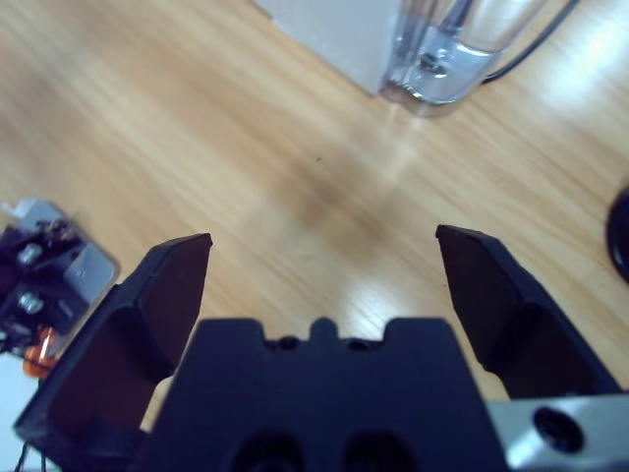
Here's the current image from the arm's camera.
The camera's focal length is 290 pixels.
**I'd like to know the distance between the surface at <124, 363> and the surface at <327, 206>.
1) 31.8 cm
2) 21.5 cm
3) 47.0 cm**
2

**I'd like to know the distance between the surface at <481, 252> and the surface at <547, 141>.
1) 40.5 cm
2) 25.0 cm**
2

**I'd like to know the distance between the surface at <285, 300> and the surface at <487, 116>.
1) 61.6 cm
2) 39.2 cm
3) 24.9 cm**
3

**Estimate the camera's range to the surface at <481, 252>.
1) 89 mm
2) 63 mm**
1

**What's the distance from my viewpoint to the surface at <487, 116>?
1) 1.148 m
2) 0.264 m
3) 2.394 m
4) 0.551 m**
2

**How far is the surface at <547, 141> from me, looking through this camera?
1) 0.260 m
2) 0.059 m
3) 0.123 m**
1

